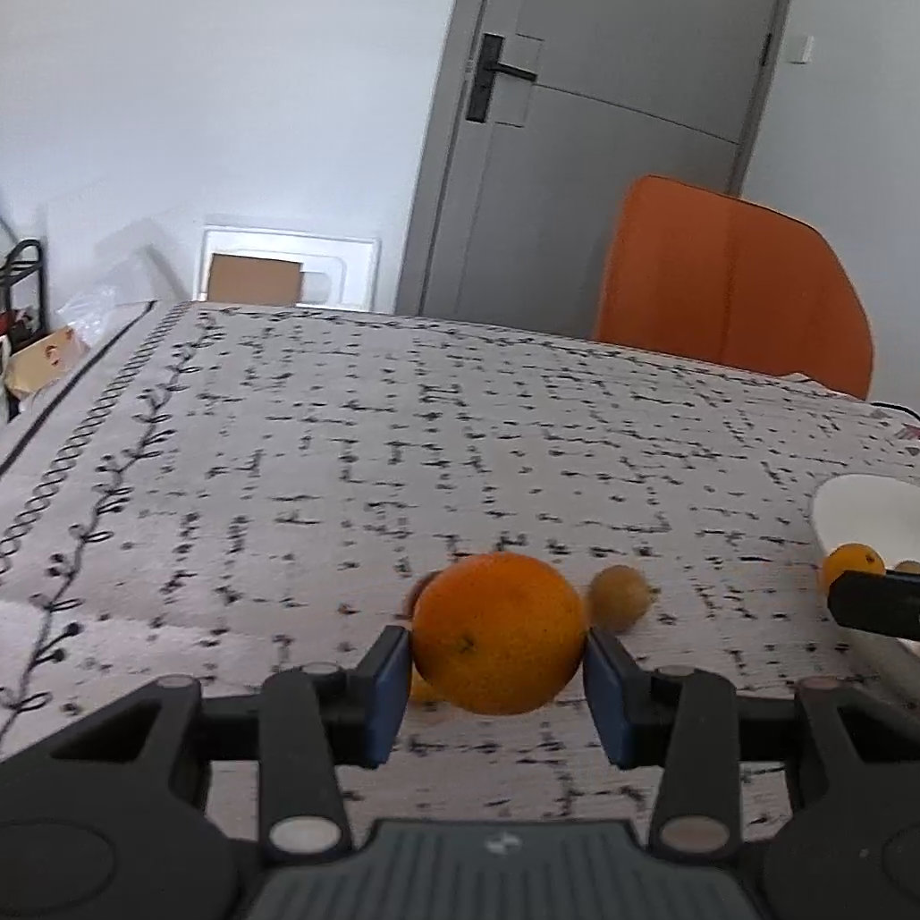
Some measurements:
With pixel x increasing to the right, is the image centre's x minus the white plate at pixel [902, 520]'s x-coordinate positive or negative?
negative

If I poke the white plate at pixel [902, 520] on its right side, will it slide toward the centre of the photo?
yes

